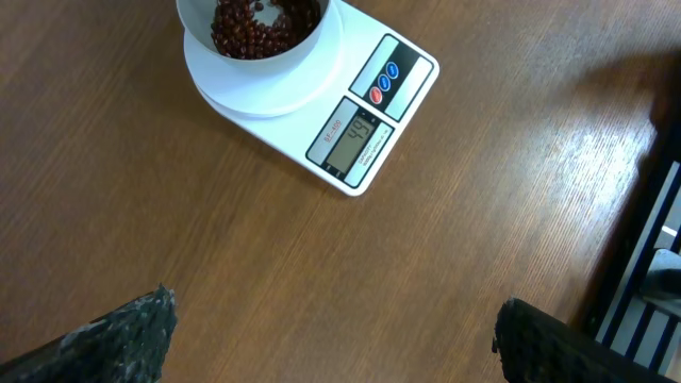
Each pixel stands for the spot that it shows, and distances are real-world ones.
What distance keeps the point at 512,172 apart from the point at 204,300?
30.9 centimetres

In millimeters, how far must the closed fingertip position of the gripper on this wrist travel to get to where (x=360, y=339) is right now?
234

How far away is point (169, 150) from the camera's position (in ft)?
1.100

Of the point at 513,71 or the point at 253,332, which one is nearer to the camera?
the point at 253,332

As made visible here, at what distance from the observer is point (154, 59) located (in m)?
0.349

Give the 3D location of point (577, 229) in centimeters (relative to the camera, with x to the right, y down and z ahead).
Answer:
(21.8, 3.4, 31.7)

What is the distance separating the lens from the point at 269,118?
0.309 m

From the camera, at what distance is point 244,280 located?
1.036 ft

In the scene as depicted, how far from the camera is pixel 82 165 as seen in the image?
33.5cm

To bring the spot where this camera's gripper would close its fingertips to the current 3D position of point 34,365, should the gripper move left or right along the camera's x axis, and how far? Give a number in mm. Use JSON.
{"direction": "left", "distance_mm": 50}

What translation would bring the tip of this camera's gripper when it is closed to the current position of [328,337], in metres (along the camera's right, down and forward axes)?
(-0.011, 0.096, 0.212)

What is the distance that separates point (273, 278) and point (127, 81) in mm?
248

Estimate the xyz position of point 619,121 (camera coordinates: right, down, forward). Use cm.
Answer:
(26.9, -6.8, 33.0)

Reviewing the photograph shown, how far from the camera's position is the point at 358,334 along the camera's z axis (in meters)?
0.308

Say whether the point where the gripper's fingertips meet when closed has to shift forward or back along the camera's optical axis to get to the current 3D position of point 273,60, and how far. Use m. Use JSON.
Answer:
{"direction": "forward", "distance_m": 0.162}

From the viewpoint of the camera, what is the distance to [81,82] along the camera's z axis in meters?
0.348

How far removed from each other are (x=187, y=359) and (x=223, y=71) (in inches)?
10.11

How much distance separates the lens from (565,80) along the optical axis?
0.337m

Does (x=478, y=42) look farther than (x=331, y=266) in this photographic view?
Yes

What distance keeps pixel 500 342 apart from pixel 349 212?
0.756 feet

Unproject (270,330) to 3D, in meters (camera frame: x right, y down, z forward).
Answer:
(-0.063, 0.124, 0.309)

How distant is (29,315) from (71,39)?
275 millimetres

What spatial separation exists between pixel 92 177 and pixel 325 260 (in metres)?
0.241

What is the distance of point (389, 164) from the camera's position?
328 mm
